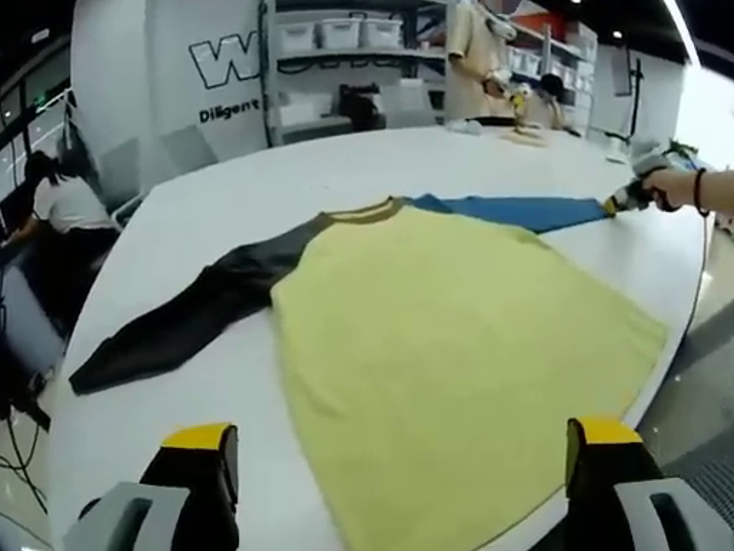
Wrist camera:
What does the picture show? A long-sleeved shirt with a yellow body, one black sleeve and one blue sleeve lies spread on a white table in a workshop, with people and shelves in the background.
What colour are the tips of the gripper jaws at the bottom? Yellow
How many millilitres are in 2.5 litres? 2500 millilitres
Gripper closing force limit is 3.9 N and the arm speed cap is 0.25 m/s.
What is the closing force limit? 3.9 N
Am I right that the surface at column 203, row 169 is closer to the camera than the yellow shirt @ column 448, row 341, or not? no
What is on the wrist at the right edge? A dark bracelet or band
